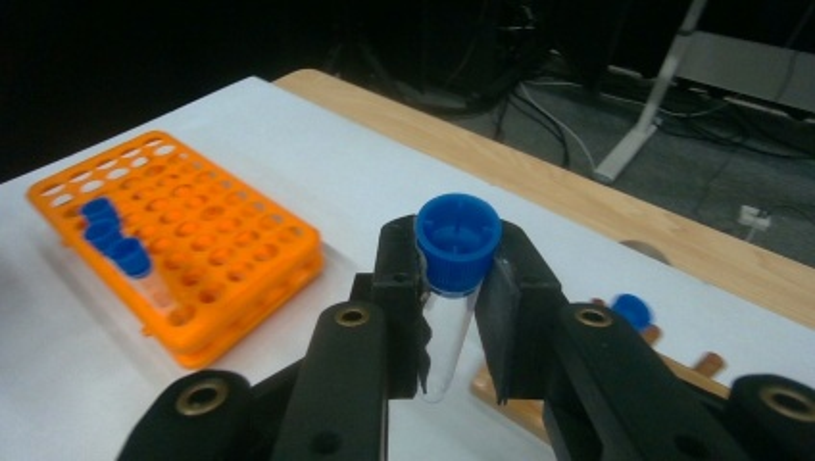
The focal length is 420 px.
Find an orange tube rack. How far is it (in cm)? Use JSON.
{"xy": [181, 235], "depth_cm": 32.1}
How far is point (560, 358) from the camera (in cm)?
6.7
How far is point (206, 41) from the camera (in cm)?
117.2
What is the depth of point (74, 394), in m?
0.277
